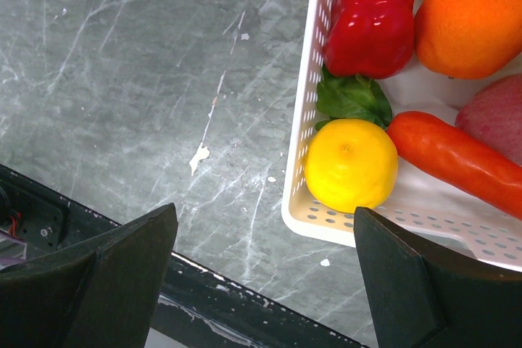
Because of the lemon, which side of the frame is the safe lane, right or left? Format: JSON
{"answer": "left"}
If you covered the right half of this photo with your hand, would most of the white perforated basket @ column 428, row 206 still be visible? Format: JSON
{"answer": "no"}
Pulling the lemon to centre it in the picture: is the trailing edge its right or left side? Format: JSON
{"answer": "right"}
